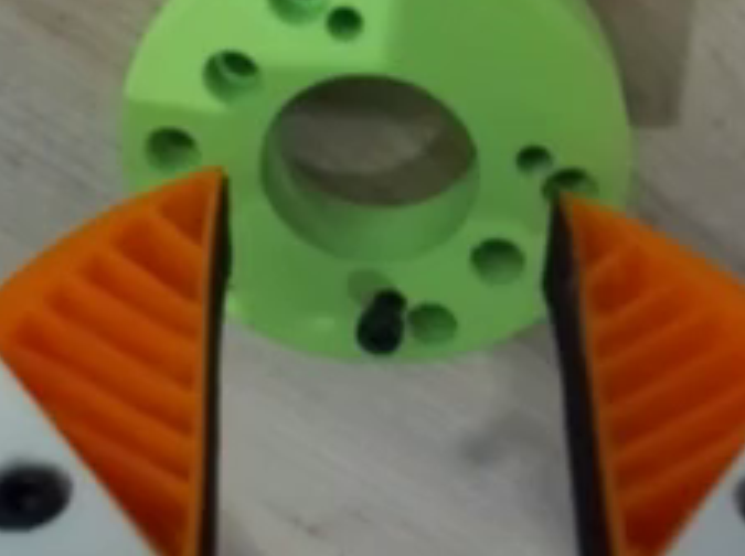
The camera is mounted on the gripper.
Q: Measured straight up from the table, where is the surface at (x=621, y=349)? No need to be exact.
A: Around 10 cm.
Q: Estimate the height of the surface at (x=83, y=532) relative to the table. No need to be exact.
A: Around 14 cm.
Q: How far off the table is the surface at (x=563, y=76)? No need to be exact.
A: Around 3 cm.
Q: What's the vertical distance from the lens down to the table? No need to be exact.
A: Around 20 cm.
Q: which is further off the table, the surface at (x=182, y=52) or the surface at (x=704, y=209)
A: The surface at (x=182, y=52).
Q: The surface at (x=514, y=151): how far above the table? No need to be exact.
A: Around 3 cm.
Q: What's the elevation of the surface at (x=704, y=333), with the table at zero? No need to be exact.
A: Around 10 cm.
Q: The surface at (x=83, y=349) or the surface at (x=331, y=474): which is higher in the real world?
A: The surface at (x=83, y=349).
